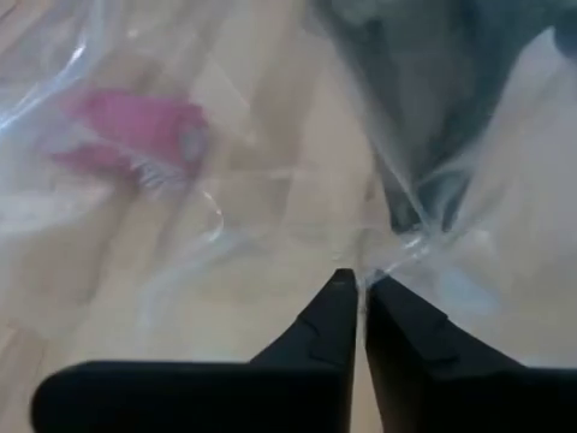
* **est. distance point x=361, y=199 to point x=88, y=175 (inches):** 7.2
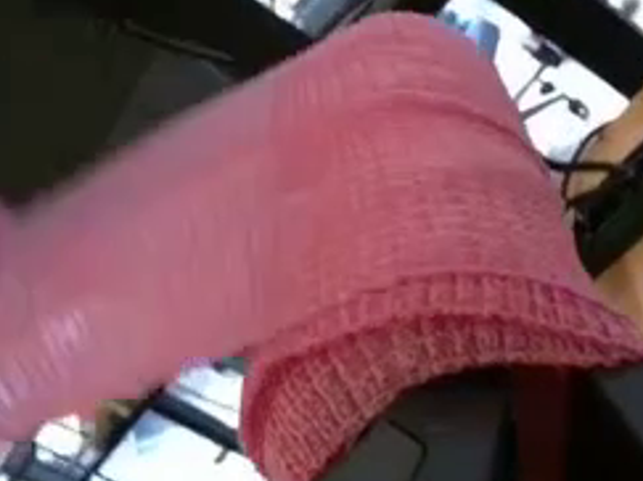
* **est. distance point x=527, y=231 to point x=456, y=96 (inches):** 1.2
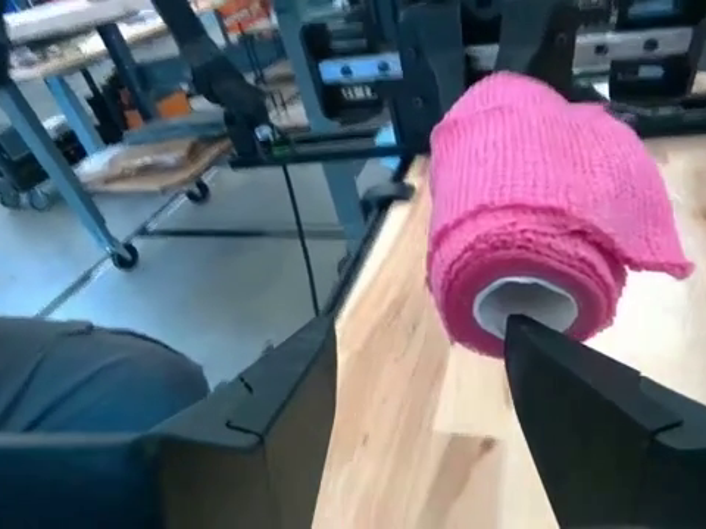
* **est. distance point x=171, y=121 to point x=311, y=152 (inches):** 67.9
